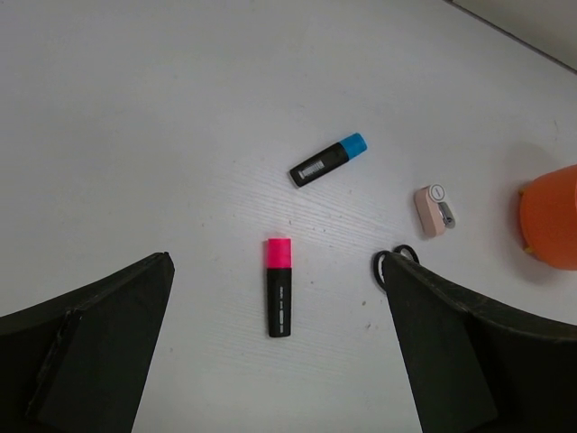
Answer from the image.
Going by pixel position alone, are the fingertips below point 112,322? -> no
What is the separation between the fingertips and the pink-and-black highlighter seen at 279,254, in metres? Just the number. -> 0.229
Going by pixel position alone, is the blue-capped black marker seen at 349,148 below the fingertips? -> no
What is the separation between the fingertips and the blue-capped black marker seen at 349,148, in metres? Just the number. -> 0.307
